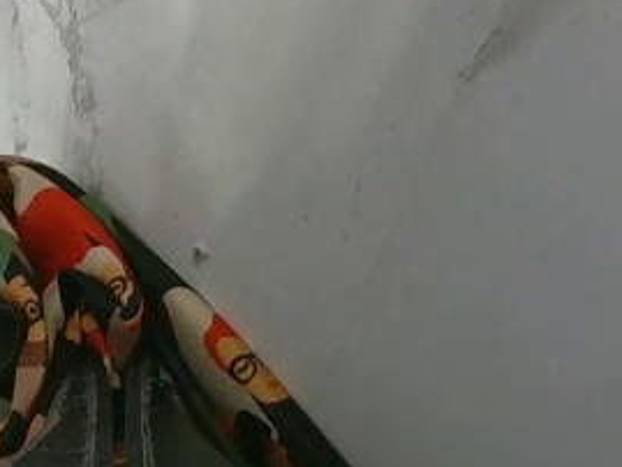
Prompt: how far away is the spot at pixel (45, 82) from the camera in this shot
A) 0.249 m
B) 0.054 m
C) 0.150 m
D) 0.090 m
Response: C) 0.150 m

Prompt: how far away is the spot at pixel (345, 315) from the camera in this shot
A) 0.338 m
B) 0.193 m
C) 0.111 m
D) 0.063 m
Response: C) 0.111 m

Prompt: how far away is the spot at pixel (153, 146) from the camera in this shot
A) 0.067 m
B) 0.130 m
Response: B) 0.130 m

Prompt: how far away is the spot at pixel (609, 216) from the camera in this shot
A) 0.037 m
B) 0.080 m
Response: B) 0.080 m

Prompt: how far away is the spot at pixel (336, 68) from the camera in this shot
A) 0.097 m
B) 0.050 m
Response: A) 0.097 m

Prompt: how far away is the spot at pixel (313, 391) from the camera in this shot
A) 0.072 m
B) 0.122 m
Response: B) 0.122 m

